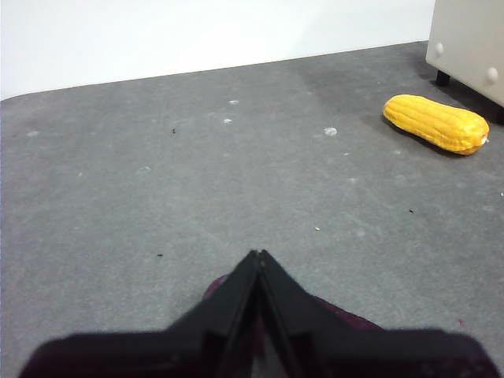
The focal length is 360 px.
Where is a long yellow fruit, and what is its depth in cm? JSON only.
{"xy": [455, 129], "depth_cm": 36.1}
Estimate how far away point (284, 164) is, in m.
0.398
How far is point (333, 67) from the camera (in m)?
0.664
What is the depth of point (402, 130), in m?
0.438
